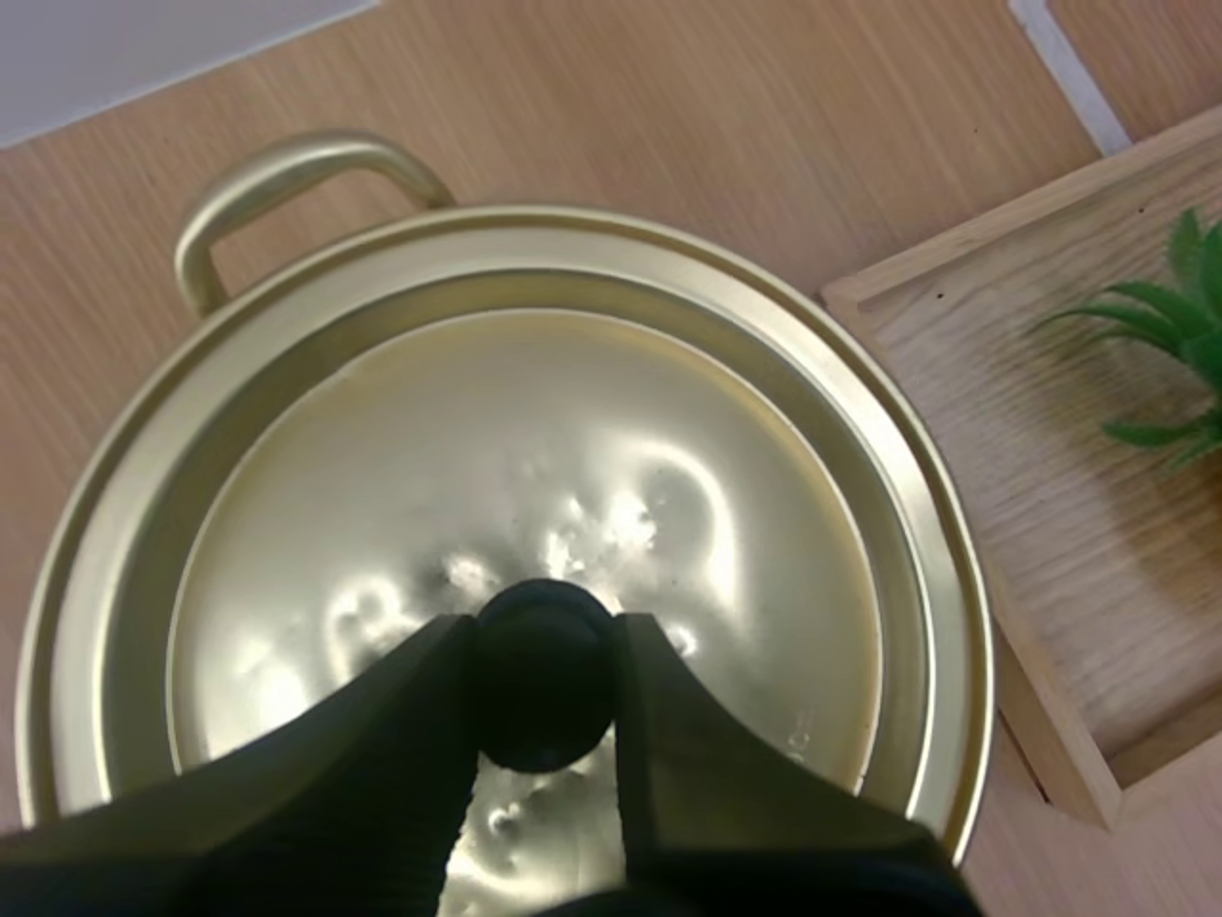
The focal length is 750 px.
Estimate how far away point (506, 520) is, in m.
0.14
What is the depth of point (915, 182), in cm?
23.9
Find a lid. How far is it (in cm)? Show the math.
Location: (468, 402)
Endpoints: (73, 504), (966, 539)
Apparent size = √((966 - 73)² + (539 - 504)²) = 894 px
Physical size ≈ 16.4 cm
Distance from the camera = focal length × physical size / apparent size = 750 × 16.4 / 894 = 13.8 cm
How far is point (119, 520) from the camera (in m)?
0.13
